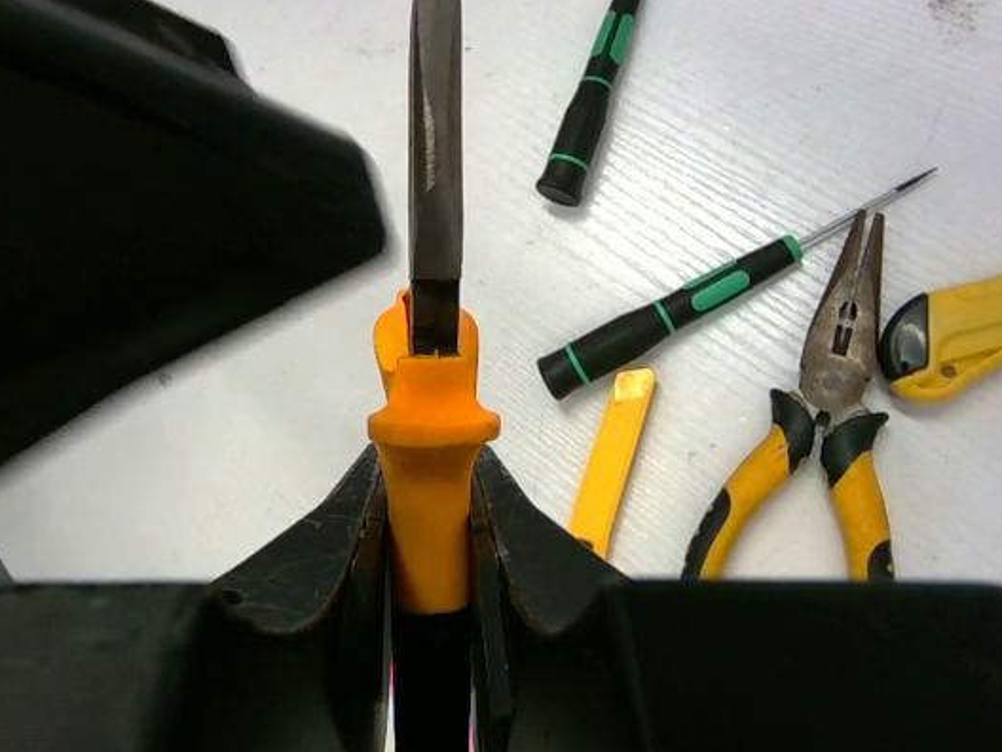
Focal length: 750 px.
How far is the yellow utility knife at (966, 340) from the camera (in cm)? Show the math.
True size ≈ 2.9 cm
Endpoints: (953, 286), (976, 379)
Apparent size = √((976 − 953)² + (379 − 286)²) = 96 px
Depth = focal length × true size / apparent size = 750 × 2.9 / 96 = 22.7 cm
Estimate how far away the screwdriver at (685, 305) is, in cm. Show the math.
True size ≈ 14.7 cm
Endpoints: (546, 381), (937, 170)
Apparent size = √((937 − 546)² + (381 − 170)²) = 444 px
Depth = focal length × true size / apparent size = 750 × 14.7 / 444 = 24.8 cm
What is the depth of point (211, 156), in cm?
5.9
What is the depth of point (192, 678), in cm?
3.8
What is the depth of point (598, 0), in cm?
30.8
